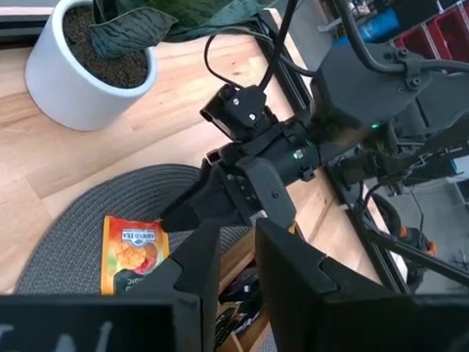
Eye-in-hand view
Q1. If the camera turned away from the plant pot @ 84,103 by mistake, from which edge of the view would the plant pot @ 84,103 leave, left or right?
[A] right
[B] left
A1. [B]

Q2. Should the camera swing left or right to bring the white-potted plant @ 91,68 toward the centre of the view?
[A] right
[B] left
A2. [B]

